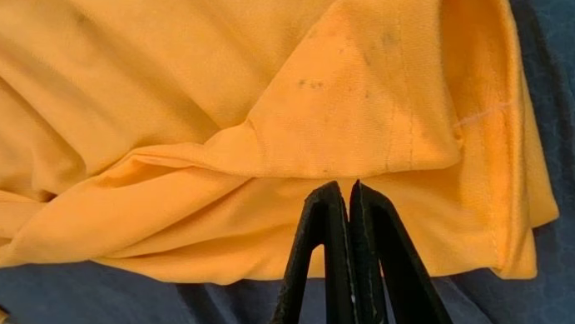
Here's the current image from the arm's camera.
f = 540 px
Tell me the distance from the viewpoint to the spot at (250, 139).
7.6 inches, roughly.
Of the two, the spot at (437, 108) and the spot at (130, 88), which is closest to the camera?
The closer one is the spot at (437, 108).
closer one? the spot at (52, 153) / the spot at (255, 127)
The spot at (255, 127) sits closer.
Estimate the distance between the camera and the spot at (483, 127).
About 6.5 inches from the camera.
